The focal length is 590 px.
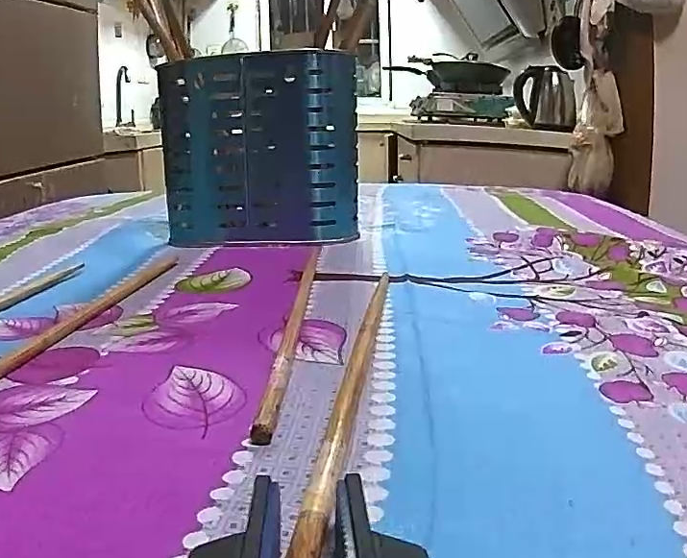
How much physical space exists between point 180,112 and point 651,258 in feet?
1.140

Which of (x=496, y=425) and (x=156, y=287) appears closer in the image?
(x=496, y=425)

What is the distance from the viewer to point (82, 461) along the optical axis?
0.149 metres

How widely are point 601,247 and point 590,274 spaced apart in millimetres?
65

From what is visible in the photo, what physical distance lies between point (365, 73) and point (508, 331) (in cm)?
351.7

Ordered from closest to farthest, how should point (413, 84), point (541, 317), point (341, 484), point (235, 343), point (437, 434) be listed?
point (341, 484), point (437, 434), point (235, 343), point (541, 317), point (413, 84)

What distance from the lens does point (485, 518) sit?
0.418 ft

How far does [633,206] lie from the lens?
54.09 inches

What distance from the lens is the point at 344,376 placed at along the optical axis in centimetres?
20.3

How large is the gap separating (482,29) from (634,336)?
2.638 m

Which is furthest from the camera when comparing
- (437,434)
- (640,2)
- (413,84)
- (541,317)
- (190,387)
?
(413,84)

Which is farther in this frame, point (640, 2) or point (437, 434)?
point (640, 2)

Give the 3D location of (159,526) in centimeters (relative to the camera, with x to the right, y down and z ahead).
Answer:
(-4.2, 5.7, 12.4)

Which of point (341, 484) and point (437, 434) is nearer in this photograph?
point (341, 484)

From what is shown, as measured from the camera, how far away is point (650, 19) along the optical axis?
1216 millimetres

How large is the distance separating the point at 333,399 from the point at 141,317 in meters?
0.126

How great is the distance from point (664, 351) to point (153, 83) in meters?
3.328

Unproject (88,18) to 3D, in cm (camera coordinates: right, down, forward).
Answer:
(-55.4, -60.0, 115.3)

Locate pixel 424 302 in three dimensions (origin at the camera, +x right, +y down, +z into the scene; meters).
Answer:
(0.039, 0.011, 0.286)

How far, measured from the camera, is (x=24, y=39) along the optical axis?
927 mm

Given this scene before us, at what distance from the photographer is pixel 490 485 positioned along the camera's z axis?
0.460 ft

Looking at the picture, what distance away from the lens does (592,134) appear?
1398mm

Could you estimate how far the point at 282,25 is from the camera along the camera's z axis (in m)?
3.385
